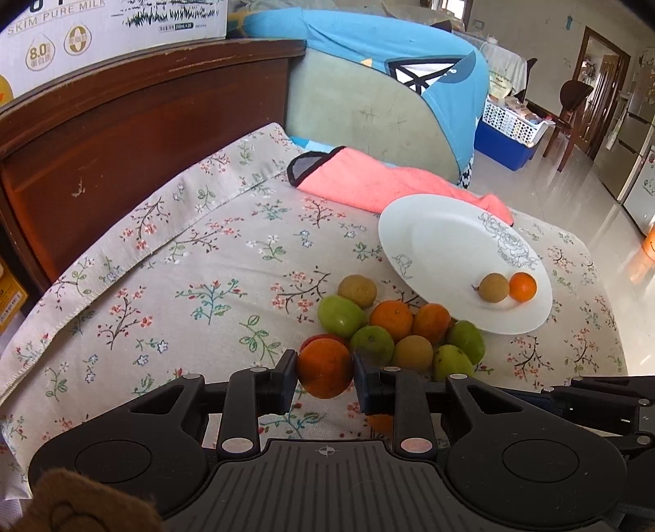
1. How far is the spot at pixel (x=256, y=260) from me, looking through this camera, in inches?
About 10.3 inches from the camera.
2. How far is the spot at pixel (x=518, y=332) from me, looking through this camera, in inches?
About 8.7 inches from the camera.
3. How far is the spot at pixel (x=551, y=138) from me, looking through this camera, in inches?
About 74.9 inches from the camera.
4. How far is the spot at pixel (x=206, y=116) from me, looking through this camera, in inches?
About 11.8 inches from the camera.
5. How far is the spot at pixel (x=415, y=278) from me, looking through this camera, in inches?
About 9.9 inches from the camera.
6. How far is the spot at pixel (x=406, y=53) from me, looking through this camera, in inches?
About 13.5 inches from the camera.
